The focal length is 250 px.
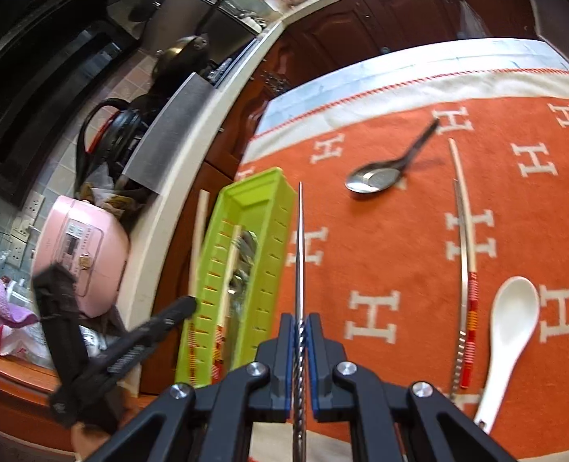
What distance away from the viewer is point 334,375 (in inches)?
2.79

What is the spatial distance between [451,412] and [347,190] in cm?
25.3

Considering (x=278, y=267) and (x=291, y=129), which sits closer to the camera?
(x=278, y=267)

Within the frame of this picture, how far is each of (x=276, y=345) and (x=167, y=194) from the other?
0.392 meters

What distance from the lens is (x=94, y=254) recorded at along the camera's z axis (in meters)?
0.353

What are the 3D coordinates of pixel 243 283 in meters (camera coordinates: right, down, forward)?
(-0.052, 0.064, 0.300)

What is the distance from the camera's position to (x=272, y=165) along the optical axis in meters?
0.397

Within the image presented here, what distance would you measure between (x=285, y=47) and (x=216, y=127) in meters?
0.602

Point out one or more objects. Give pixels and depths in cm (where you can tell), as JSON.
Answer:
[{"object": "white ceramic spoon", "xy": [507, 333]}, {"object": "orange blanket", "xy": [378, 236], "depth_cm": 22.6}, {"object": "metal spoon", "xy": [373, 178], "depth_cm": 24.8}, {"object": "twisted steel chopstick", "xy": [300, 260]}]

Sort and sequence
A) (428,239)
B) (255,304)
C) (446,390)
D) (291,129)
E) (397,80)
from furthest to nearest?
(291,129) → (397,80) → (255,304) → (428,239) → (446,390)

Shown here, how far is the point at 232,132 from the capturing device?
56.4 centimetres

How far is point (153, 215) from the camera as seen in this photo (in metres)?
0.417

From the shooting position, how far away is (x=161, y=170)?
1.480 ft

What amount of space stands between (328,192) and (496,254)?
7.89 inches

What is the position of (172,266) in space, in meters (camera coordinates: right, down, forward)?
(-0.206, 0.060, 0.415)

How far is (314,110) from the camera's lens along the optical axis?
1.313 ft

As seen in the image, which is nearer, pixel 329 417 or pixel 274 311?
pixel 329 417

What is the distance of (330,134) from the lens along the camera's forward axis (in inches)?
13.43
